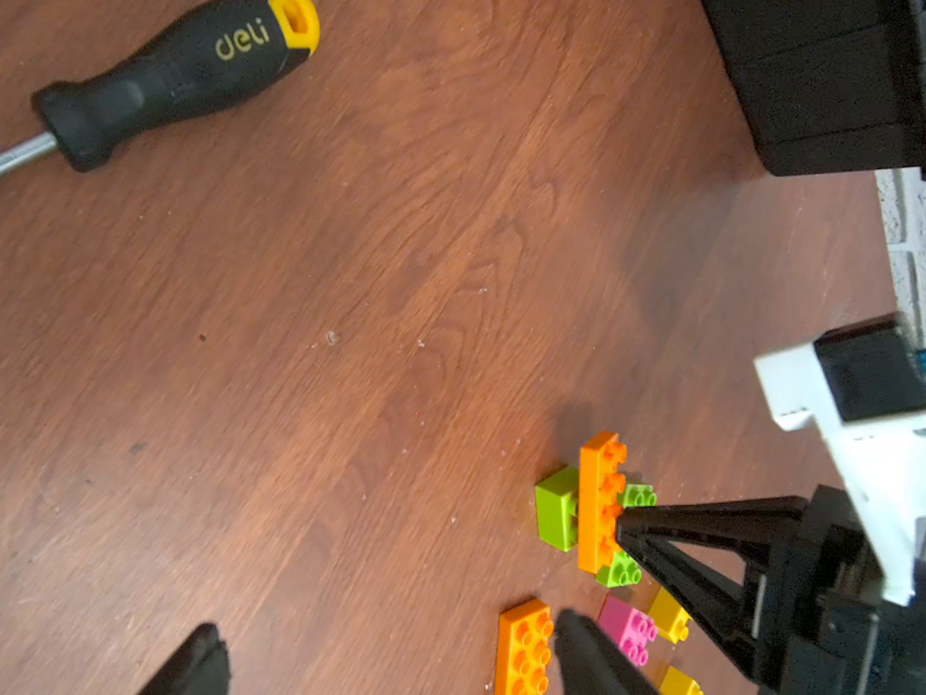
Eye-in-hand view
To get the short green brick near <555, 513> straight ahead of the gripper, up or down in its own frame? down
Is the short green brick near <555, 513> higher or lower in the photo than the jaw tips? higher
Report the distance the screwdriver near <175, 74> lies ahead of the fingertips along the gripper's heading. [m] 0.101 m
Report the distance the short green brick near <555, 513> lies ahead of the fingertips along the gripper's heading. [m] 0.147 m
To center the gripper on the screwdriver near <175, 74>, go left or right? left
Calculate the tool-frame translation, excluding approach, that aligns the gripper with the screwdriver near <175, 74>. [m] left by 0.065 m, up by 0.088 m
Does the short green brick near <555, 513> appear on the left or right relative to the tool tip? right
